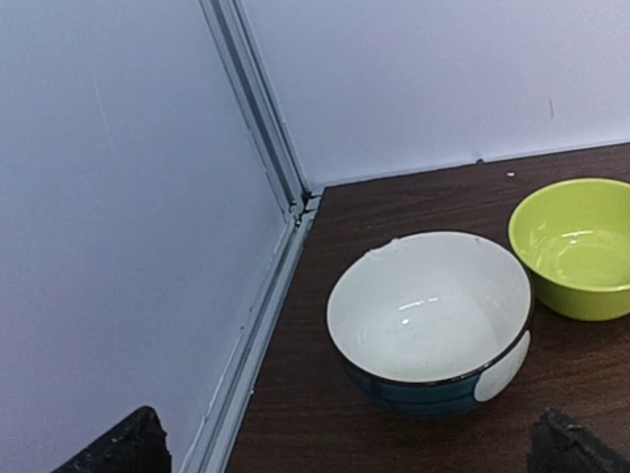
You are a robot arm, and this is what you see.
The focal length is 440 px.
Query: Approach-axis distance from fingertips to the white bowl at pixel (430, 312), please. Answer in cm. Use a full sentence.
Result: The forward distance from the fingertips along the approach axis to the white bowl at pixel (430, 312) is 15.6 centimeters.
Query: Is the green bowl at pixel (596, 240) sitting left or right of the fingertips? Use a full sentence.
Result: Measured against the claw, the green bowl at pixel (596, 240) lies right.
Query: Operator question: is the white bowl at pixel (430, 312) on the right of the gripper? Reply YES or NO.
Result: YES
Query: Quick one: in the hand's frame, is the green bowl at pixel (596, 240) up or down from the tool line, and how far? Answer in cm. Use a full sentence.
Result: The up/down move of the end effector in its own frame that lines it up with the green bowl at pixel (596, 240) is 5.0 centimeters down.
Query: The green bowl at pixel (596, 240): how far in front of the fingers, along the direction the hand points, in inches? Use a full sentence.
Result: For the fingertips to be even with the green bowl at pixel (596, 240), the arm must advance 7.5 inches.
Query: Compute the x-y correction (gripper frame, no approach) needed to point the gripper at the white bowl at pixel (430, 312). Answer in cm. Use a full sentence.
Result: To center the white bowl at pixel (430, 312) on the tool axis, the gripper moves 5.2 centimeters right and 8.2 centimeters down.
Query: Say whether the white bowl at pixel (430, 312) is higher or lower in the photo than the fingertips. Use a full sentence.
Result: In the photo, the white bowl at pixel (430, 312) appears higher than the fingertips.
